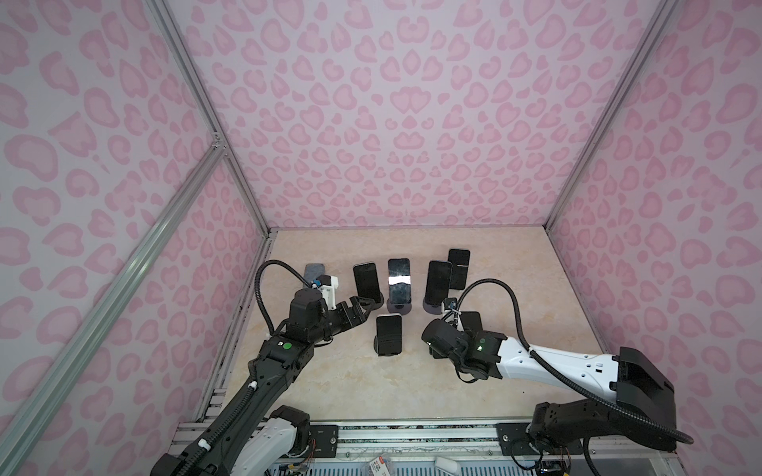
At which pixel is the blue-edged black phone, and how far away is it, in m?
(438, 286), 0.916 m
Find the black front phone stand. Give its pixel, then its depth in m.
(380, 354), 0.860 m
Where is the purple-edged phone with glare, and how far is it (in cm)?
(399, 278), 94.2 cm
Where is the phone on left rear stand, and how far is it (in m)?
(366, 276), 0.913 m
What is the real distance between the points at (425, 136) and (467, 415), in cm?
84.0
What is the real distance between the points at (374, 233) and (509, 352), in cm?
78.0
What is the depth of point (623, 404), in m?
0.410
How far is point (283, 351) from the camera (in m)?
0.559
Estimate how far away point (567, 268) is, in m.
1.160
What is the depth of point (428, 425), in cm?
77.9
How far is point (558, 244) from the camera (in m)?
1.223
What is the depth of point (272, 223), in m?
1.245
